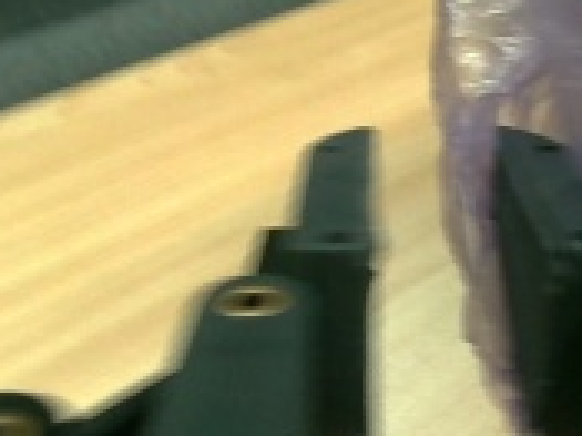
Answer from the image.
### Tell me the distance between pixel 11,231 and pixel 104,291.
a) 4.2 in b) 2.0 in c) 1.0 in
b

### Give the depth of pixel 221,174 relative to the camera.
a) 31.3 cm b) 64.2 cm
a

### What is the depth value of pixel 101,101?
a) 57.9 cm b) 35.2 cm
b

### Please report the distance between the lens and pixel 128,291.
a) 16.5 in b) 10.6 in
b

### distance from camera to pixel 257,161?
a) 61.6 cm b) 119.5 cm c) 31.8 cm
c

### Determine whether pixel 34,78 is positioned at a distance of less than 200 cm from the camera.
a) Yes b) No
a

